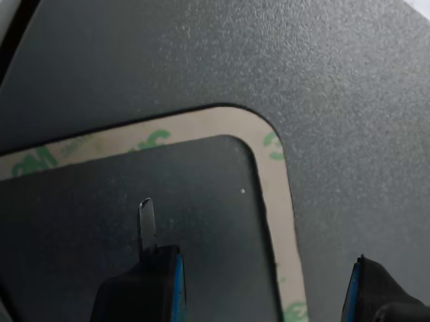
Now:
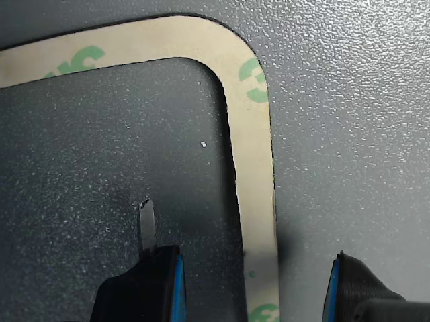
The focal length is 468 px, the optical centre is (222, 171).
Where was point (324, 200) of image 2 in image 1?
[331, 223]
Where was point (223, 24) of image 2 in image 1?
[249, 109]
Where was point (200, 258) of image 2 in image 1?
[246, 271]
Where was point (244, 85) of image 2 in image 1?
[267, 150]
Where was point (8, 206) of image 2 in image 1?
[100, 244]
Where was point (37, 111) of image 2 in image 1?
[122, 175]
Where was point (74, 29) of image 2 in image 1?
[145, 117]
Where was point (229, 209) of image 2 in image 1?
[264, 234]
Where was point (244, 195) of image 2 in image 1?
[274, 224]
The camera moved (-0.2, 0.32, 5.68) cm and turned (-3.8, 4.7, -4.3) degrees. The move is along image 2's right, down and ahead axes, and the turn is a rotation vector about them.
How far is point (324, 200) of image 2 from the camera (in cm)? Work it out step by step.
In image 1: (331, 223)
Lens distortion: small
With the camera's turn undone = (331, 223) rotated by (3.8, -4.7, 4.3) degrees = (288, 198)
Shift in x = 288 - 324 = -36 px
Pixels from centre = 288 - 222 = 66 px
Depth = (focal length * move right - pixels from centre * move ahead) / shift = (468 * (-0.2) - 66 * 5.68) / (-36) = (-93.6 - 374.88) / (-36) = -468.48 / (-36) = 13.0 cm
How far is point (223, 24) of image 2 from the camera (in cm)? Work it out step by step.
In image 1: (249, 109)
Lens distortion: too large to triangulate
Depth by eye: about 11.0 cm
